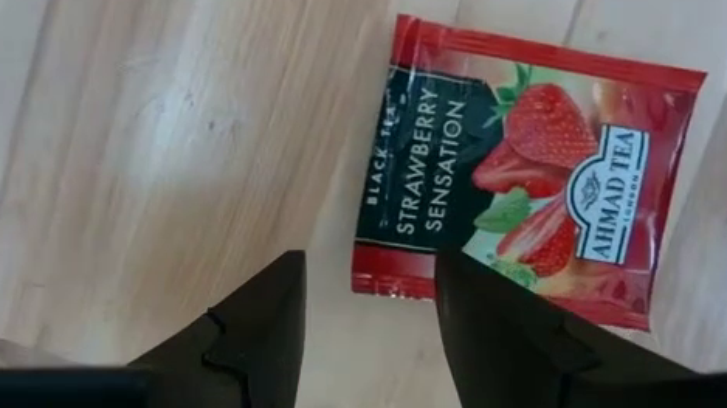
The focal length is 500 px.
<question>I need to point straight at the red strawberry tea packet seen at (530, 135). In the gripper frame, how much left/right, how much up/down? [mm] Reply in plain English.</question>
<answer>To center the red strawberry tea packet seen at (530, 135) on the tool axis, the gripper moves 38 mm right and 26 mm up.</answer>
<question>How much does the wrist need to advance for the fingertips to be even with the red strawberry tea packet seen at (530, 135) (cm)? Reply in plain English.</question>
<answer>In the pointing direction, the distance still to close between the jaws and the red strawberry tea packet seen at (530, 135) is 2.1 cm.</answer>
